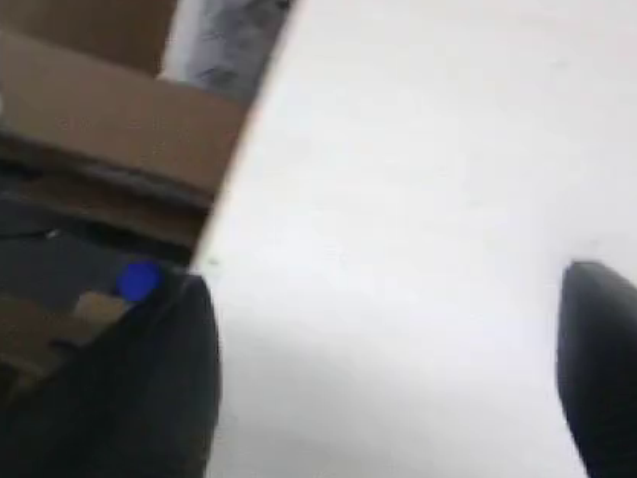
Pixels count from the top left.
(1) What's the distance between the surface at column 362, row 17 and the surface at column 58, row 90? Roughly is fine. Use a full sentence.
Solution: The vector from the surface at column 362, row 17 to the surface at column 58, row 90 has a length of 33 centimeters.
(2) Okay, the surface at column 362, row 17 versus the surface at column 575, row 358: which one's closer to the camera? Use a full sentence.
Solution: Between the surface at column 362, row 17 and the surface at column 575, row 358, the one closer to the camera is the surface at column 575, row 358.
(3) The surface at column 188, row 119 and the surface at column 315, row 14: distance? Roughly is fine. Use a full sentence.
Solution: The surface at column 188, row 119 and the surface at column 315, row 14 sit about 28 centimeters from each other.
